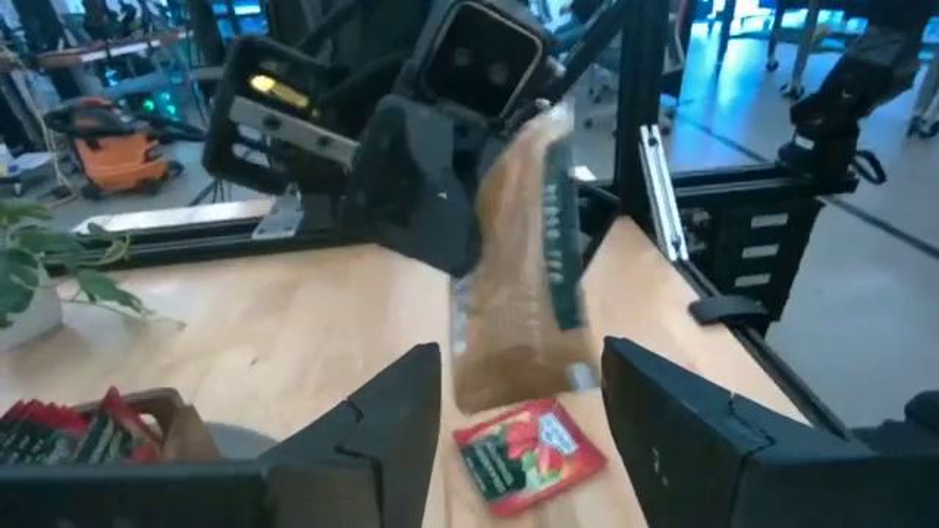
Query: The orange-brown tea sachet near [511, 279] — how much sideways and how much up or down to line up? Answer in cm. Use signs: + is right and up.
Result: [-0.1, 1.2]
Query: remaining end effector advance to the orange-brown tea sachet near [511, 279]? Answer in cm.
Result: 1.5
